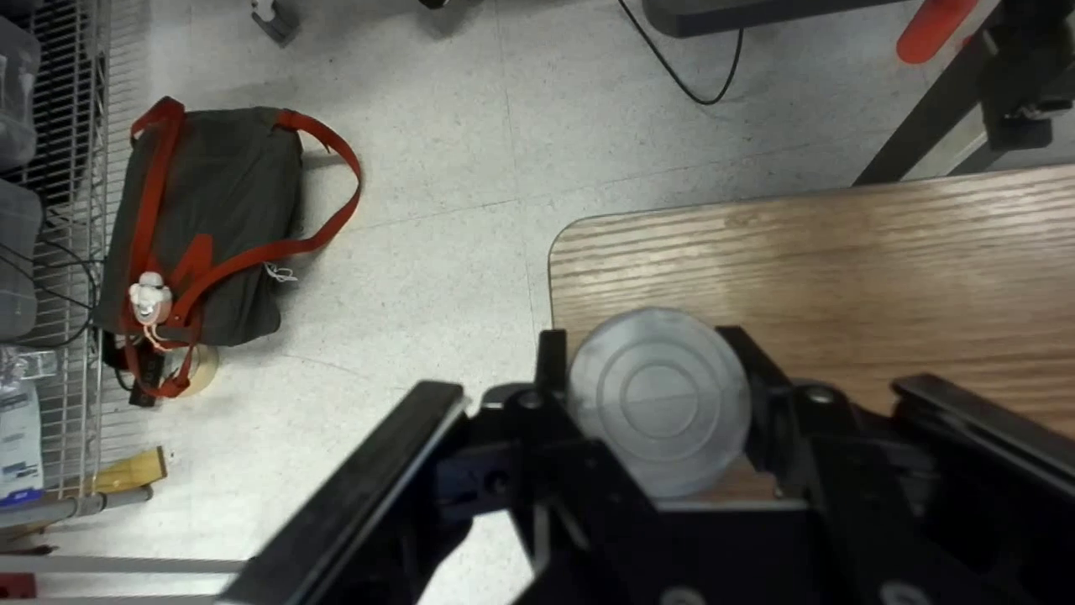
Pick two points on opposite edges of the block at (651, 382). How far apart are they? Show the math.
Physical size ≈ 4.4 cm
Opposite edges: (596, 328), (732, 462)
Size in the image = √((732 − 596)² + (462 − 328)²) = 191 px
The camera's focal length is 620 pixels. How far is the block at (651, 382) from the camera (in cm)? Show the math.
Distance from the camera = focal length × physical size ÷ size in the image = 620 × 4.4 ÷ 191 = 14.3 cm
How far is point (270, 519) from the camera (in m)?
0.975
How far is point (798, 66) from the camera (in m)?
0.908
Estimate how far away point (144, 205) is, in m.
0.894
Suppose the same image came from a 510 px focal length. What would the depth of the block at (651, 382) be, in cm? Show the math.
Distance from the camera = focal length × physical size ÷ size in the image = 510 × 4.4 ÷ 191 = 11.7 cm
